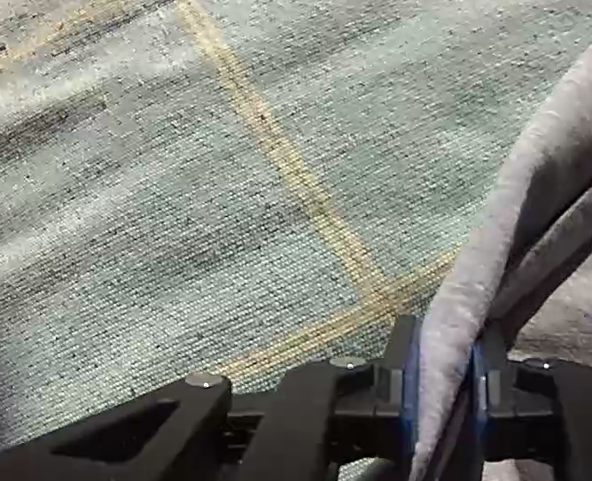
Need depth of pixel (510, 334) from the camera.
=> approx. 16.1 centimetres
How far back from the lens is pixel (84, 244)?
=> approx. 20.3 centimetres
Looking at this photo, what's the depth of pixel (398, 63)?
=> approx. 20.9 centimetres
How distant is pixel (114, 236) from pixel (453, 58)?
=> approx. 12.3 centimetres
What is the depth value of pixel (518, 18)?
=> approx. 20.8 centimetres
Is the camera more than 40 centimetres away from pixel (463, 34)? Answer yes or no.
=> no
